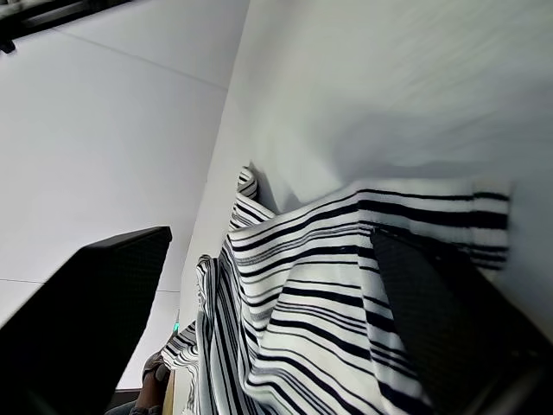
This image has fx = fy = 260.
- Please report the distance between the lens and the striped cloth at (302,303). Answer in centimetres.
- 13.8 cm
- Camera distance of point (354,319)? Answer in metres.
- 0.108 m
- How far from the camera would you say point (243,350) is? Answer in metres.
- 0.199 m
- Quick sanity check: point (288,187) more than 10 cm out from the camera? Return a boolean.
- true
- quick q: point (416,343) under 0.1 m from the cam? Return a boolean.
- true
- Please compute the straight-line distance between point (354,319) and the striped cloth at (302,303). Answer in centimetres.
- 3.5 cm
